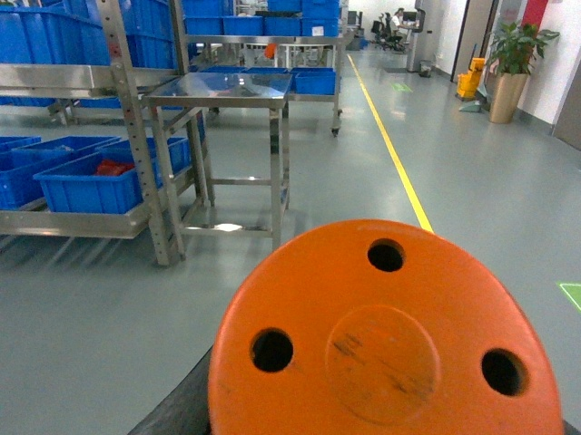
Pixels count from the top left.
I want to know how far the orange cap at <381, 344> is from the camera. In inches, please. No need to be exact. ~3 in.
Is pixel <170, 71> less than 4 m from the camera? Yep.
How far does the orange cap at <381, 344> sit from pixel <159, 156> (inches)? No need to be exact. ~62 in.
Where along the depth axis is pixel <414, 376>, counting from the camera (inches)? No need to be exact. ~3 in.
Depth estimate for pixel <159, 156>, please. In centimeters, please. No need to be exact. ~151 cm.
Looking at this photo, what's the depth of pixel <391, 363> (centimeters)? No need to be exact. ~7 cm.
